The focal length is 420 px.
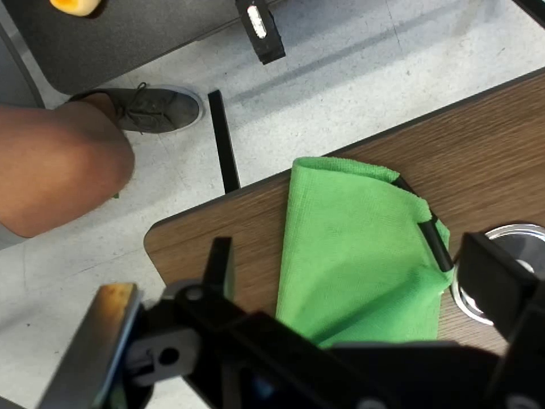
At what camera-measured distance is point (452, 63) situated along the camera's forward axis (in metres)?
0.953

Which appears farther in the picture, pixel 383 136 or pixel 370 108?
pixel 370 108

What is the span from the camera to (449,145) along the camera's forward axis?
12.65 inches

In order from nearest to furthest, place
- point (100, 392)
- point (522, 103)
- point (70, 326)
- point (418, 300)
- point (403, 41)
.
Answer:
point (100, 392) → point (522, 103) → point (418, 300) → point (403, 41) → point (70, 326)

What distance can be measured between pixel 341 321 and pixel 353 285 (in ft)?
0.123

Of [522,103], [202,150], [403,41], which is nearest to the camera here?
[522,103]

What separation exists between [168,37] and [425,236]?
258 mm

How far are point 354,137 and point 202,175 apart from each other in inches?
15.54

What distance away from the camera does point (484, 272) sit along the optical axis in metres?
0.142

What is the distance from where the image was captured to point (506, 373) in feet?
0.249

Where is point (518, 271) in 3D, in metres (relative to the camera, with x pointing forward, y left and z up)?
(0.128, -0.076, -0.021)

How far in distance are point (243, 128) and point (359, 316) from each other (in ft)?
2.400

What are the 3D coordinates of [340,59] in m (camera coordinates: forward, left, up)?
(0.963, -0.157, 0.336)

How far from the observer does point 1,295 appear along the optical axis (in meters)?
1.216

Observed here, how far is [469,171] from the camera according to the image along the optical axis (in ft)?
1.074

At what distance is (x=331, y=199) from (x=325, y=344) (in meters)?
0.136

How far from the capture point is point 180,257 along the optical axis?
1.195 ft

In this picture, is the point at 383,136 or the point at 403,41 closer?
the point at 383,136

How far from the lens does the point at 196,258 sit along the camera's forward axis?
0.364 metres

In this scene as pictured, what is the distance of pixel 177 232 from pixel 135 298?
0.249 meters

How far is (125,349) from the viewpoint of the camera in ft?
0.305

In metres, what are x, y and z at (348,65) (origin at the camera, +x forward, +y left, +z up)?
(0.967, -0.178, 0.323)
